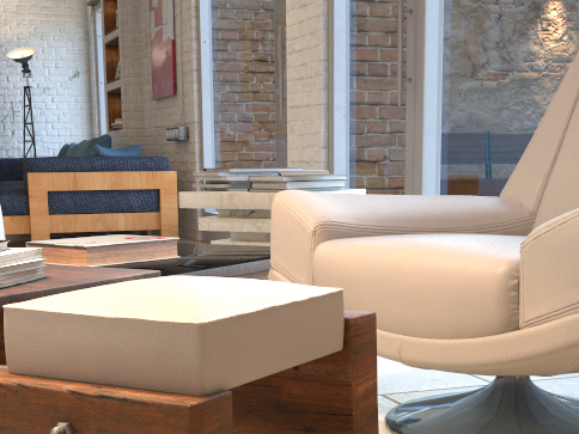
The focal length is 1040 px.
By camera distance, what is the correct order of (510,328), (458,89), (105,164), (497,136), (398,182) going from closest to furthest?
(510,328) → (497,136) → (458,89) → (398,182) → (105,164)

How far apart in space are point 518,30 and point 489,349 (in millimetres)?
2304

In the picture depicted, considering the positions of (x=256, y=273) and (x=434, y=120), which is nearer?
(x=256, y=273)

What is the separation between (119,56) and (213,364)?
30.5ft

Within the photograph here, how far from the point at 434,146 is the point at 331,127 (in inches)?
41.1

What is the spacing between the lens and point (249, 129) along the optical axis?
279 inches

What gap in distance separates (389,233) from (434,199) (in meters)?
0.23

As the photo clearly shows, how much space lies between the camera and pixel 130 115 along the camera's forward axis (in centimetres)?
960

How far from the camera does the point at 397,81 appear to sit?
4.68 metres

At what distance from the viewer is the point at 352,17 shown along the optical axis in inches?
214

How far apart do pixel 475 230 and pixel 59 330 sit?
57.0 inches

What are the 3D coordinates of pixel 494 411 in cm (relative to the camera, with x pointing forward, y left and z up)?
(226, -45, -43)

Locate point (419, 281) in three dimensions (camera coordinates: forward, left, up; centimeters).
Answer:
(208, -26, -13)

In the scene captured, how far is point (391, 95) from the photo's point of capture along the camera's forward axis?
16.5ft

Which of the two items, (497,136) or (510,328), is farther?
(497,136)

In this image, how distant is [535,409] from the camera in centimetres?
226

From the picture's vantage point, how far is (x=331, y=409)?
1693mm

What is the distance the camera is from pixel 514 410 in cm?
225

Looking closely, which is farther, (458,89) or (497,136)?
(458,89)

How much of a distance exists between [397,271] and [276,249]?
1.51ft

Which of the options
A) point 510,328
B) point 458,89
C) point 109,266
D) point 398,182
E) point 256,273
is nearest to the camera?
point 510,328

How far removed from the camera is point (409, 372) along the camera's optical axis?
2.99m

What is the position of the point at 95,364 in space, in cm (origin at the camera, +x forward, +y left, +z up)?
(141, 27, -20)
